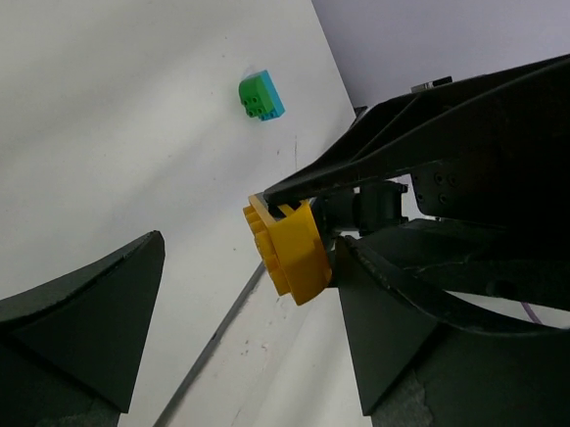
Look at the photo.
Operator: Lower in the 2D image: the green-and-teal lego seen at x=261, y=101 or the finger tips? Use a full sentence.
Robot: The finger tips are lower in the 2D image.
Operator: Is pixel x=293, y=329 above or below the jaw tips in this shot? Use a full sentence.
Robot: Pixel x=293, y=329 appears below the jaw tips in the shot.
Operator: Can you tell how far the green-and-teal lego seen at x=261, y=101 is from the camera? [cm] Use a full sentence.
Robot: The green-and-teal lego seen at x=261, y=101 has a depth from the camera of 50.3 cm.
